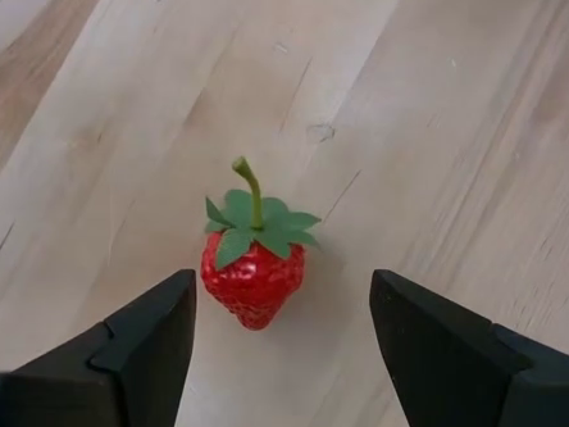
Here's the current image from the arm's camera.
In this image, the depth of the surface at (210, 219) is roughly 126 mm.
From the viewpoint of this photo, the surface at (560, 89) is 161 mm away.
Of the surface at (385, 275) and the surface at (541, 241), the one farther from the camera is the surface at (541, 241).
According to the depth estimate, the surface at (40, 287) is 131 mm from the camera.
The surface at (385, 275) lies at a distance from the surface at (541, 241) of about 89 mm.
